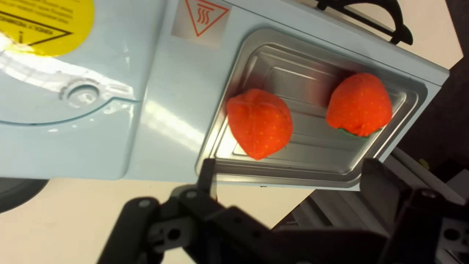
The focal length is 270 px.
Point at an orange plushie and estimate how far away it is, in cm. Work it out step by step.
Location: (259, 116)
Endpoints: (245, 92), (275, 151)
Size in the image = sqrt((275 - 245)^2 + (151 - 92)^2) = 66 px
Real size: about 5.2 cm
Distance = focal length * real size / size in the image = 270 * 5.2 / 66 = 21.3 cm
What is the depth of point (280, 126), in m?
0.203
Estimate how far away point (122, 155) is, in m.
0.214
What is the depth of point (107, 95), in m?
0.183
